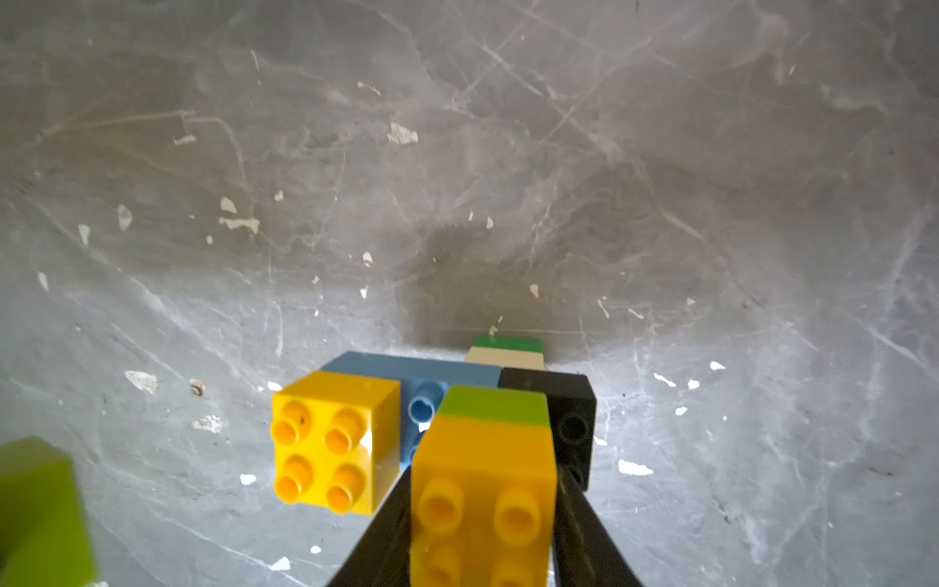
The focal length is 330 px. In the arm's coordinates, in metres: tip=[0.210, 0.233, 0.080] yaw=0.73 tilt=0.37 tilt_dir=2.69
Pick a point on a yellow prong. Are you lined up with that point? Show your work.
Yellow prong: at (440, 506)
Spot straight below the gripper: (483, 481)
Offset right in the image ≈ -0.006 m
Offset up in the image ≈ 0.010 m (as if seen from straight overhead; perspective puts the point's pixel below the landing spot)
Image right, in the arm's axes = (cos(yaw), sin(yaw)) = (cos(0.73), sin(0.73)) = (0.745, 0.667)
Image up, in the arm's axes = (-sin(yaw), cos(yaw)) = (-0.667, 0.745)
Move = offset right · image right + offset up · image up = -0.006 · (0.745, 0.667) + 0.010 · (-0.667, 0.745) = (-0.011, 0.003) m
Goal = tip + move = (0.210, 0.233) + (-0.011, 0.003) = (0.199, 0.236) m
Distance to move = √((-0.011)² + 0.003²) = 0.011 m
Lined up (within 0.02 m)? 0.011 < 0.02, so yes
